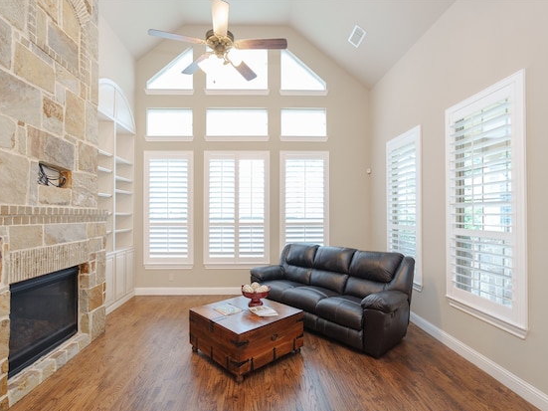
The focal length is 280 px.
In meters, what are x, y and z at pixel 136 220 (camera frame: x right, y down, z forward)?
(-2.43, 0.26, 4.87)

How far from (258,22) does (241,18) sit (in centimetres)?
31

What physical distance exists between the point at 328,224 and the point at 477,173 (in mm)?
2613

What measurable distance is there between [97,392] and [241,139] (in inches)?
158

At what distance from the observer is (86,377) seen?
7.92 ft

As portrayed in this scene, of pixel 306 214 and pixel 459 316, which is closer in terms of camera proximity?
pixel 459 316

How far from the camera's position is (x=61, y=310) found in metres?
2.80

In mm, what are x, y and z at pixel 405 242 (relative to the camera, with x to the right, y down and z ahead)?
(1829, 520, 4120)

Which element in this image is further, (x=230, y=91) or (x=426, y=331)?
(x=230, y=91)

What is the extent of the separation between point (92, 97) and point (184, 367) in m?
3.08

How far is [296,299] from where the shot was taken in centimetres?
356

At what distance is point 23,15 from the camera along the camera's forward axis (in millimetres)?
2187

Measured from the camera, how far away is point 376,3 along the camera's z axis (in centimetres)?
370

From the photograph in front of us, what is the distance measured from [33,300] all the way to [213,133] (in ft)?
11.7

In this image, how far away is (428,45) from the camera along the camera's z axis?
11.9 feet

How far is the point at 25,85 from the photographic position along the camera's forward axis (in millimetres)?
2202

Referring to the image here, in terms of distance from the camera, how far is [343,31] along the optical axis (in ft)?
14.5

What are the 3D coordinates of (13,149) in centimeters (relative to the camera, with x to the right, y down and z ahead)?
(-201, -43, 208)

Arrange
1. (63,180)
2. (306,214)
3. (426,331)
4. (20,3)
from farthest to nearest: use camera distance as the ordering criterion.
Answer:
1. (306,214)
2. (426,331)
3. (63,180)
4. (20,3)

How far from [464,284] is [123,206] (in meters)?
4.90

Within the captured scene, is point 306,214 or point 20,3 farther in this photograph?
point 306,214

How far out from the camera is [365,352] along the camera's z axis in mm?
2981

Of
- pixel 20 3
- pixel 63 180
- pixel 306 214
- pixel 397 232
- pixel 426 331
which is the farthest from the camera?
pixel 306 214
